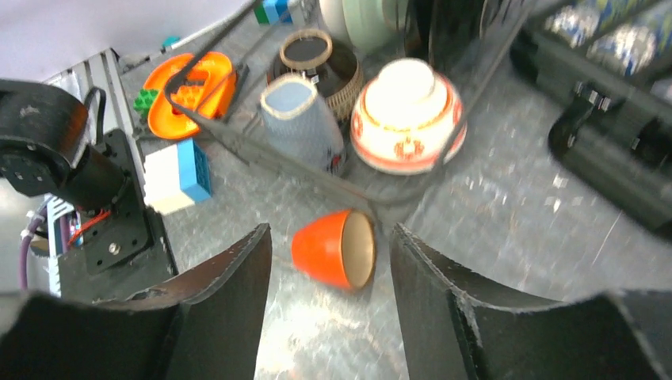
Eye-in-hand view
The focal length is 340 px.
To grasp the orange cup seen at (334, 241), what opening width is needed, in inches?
Around 2.9 inches, I'd say.
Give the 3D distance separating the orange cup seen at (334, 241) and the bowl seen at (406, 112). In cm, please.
Best guess: 12.5 centimetres.
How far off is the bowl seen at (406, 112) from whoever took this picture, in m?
It's roughly 0.289 metres from the lens.
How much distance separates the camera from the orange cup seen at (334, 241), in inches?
It's roughly 10.0 inches from the lens.
